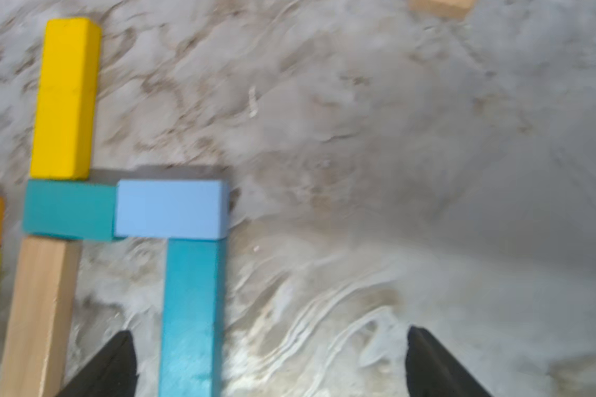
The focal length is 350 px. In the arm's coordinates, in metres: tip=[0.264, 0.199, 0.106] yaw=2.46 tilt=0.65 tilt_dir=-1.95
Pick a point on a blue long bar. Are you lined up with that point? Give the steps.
Blue long bar: pixel (191, 336)
Going straight down, the gripper lands at: (313, 279)
Gap right in the image ≈ -0.061 m
Gap up in the image ≈ -0.026 m
Image right, in the arm's axes = (cos(yaw), sin(yaw)) = (cos(2.46), sin(2.46)) = (-0.777, 0.630)
Image up, in the arm's axes = (-sin(yaw), cos(yaw)) = (-0.630, -0.777)
Move = gap right * image right + gap up * image up = -0.061 * (-0.777, 0.630) + (-0.026) * (-0.630, -0.777) = (0.064, -0.018) m
Goal = tip + move = (0.264, 0.199) + (0.064, -0.018) = (0.328, 0.181) m
Length of the move = sqrt(0.064^2 + (-0.018)^2) = 0.066 m
Lined up (within 0.02 m)? 0.066 >= 0.02, so no
